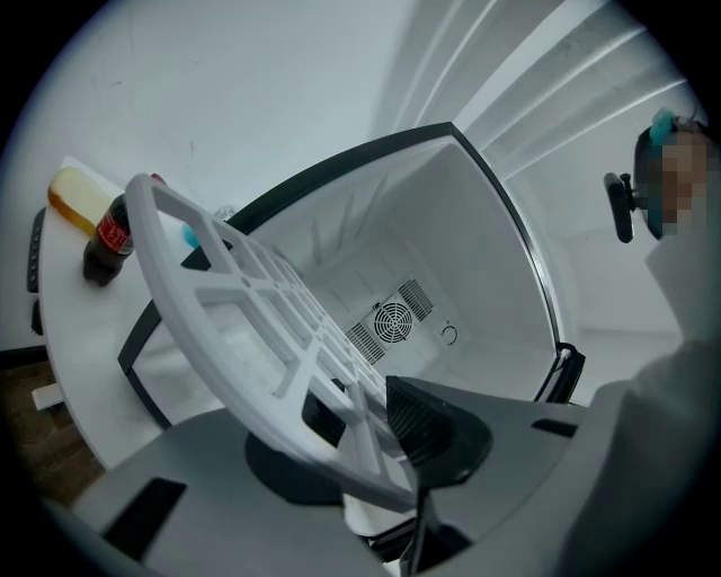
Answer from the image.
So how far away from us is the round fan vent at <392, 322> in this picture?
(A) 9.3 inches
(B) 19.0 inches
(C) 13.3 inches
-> (C)
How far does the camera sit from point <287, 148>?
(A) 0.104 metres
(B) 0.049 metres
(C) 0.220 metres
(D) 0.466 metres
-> (D)
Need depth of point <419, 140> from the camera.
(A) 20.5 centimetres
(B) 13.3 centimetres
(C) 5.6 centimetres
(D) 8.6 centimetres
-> (B)
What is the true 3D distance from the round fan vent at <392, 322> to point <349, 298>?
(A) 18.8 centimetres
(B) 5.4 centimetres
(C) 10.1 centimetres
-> (C)
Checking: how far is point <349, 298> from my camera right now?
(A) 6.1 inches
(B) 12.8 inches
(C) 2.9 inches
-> (B)
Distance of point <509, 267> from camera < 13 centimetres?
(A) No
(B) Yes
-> (A)
